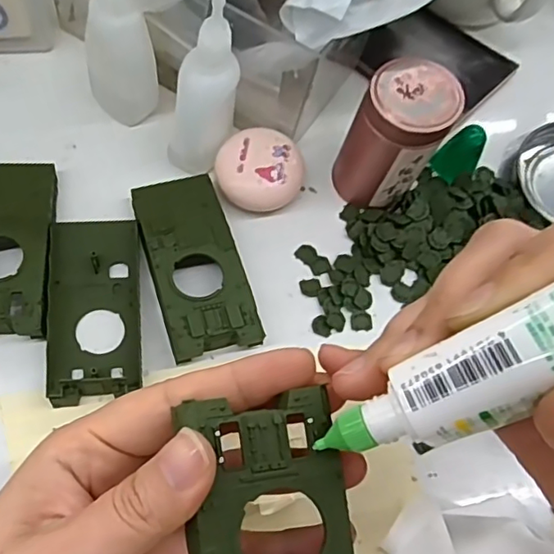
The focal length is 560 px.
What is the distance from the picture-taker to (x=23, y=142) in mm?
332

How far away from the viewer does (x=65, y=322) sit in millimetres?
281

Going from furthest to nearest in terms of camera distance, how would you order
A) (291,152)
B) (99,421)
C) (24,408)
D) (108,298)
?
(291,152), (108,298), (24,408), (99,421)

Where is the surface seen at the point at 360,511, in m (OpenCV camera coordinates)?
(0.040, 0.114, 0.265)

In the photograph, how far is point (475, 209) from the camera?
348 mm

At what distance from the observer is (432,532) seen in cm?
25.5

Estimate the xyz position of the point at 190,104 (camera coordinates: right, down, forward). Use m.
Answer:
(-0.047, -0.086, 0.306)

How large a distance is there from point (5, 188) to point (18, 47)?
0.116 meters

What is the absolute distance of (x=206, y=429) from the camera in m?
0.151

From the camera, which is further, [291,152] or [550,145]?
[550,145]

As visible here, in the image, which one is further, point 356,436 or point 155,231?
point 155,231

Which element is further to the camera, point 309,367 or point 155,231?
point 155,231

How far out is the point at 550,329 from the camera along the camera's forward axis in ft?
0.429

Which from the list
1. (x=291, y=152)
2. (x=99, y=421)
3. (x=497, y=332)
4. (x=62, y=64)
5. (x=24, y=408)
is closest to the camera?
(x=497, y=332)

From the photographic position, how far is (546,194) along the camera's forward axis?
0.380 metres

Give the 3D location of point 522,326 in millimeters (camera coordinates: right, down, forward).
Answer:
(52, 12, 134)

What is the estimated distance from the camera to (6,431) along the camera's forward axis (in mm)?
249

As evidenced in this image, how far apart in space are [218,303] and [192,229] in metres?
0.047

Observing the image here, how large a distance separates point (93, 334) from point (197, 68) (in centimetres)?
14.1

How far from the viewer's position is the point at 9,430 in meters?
0.249

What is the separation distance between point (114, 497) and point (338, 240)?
22.7cm

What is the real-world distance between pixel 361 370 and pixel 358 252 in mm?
176

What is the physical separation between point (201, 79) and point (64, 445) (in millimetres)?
204
